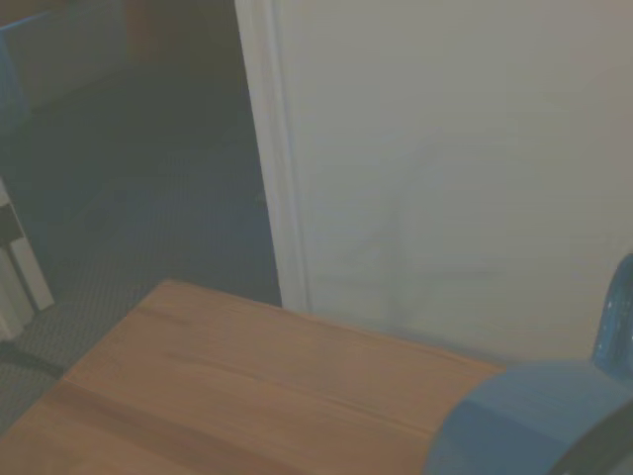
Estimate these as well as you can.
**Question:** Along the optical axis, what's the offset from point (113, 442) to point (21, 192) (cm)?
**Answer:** ~197.8 centimetres

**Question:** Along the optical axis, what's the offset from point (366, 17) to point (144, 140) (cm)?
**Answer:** ~206.3 centimetres

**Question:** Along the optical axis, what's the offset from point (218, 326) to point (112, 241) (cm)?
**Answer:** ~154.0 centimetres

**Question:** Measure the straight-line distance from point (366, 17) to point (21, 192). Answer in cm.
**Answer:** ~210.6 centimetres

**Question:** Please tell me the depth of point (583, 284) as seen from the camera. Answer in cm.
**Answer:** ~72.6 centimetres

